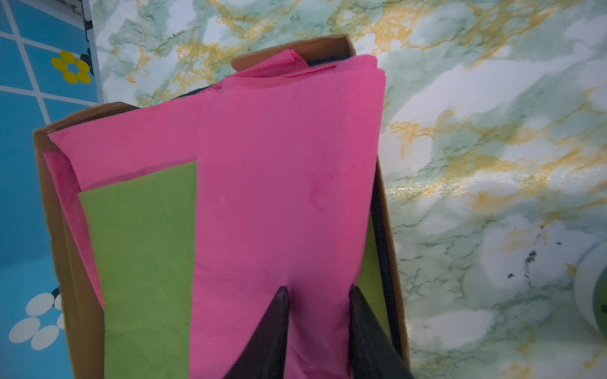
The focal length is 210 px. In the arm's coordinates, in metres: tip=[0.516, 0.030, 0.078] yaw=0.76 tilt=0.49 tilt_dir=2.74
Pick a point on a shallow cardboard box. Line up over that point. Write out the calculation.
Shallow cardboard box: at (65, 262)
Spot straight below the gripper: (313, 297)
Gap right in the picture ≈ -0.173 m
Gap up in the picture ≈ -0.004 m
Picture right, in the arm's axes = (cos(yaw), sin(yaw)) = (cos(0.76), sin(0.76)) = (0.725, 0.689)
Picture up, in the arm's axes = (-sin(yaw), cos(yaw)) = (-0.689, 0.725)
Move = gap right · picture right + gap up · picture up = -0.173 · (0.725, 0.689) + (-0.004) · (-0.689, 0.725) = (-0.123, -0.122) m
Target = tip + move = (0.516, 0.030) + (-0.123, -0.122) = (0.393, -0.092) m
Length of the move = √((-0.123)² + (-0.122)²) = 0.173 m
Already lined up (within 0.02 m)? 0.173 ≥ 0.02, so no
